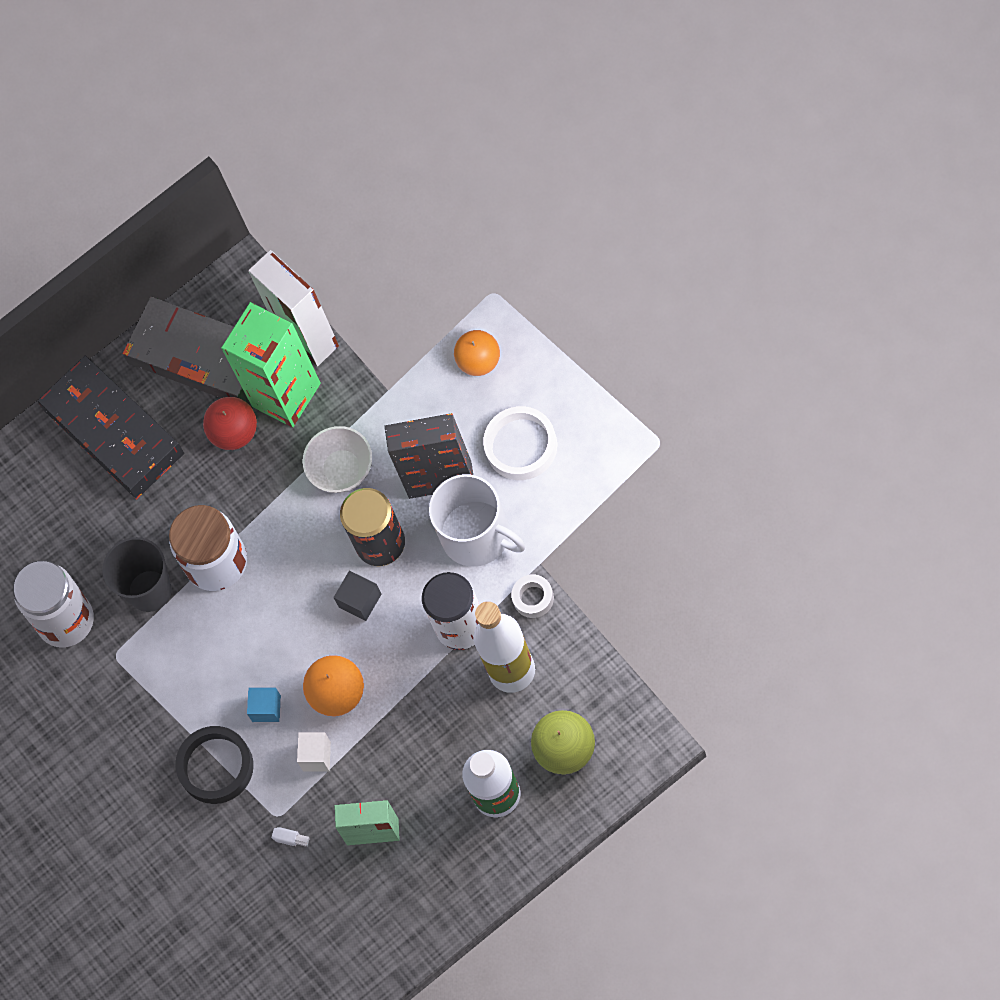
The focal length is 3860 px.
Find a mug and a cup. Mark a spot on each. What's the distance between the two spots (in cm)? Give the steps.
Mug: at (471, 521), depth ≈ 498.6 cm
Cup: at (138, 573), depth ≈ 501.9 cm
Gap in the image plane ≈ 43.9 cm
Depth gap = 501.9 − 498.6 = 3.3 cm
Total distance = √(gap in the image plane² + depth gap²) = √(43.9² + 3.3²) = 44.0 cm
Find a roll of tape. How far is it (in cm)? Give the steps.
Location: (511, 417)
Edge pixels: (509, 409), (531, 478)
Apparent size = √((531 − 509)² + (478 − 409)²) = 72 px
True size ≈ 9.9 cm
Depth = focal length × true size / apparent size = 3860 × 9.9 / 72 = 530.8 cm
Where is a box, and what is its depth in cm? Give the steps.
Location: (183, 349)
Edge pixels: (182, 382), (206, 316)
Apparent size = √((206 − 182)² + (382 − 316)²) = 70 px
True size ≈ 9.6 cm
Depth = focal length × true size / apparent size = 3860 × 9.6 / 70 = 529.4 cm
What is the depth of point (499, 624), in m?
4.715
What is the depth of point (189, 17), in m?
6.367
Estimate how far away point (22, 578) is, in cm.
489.5
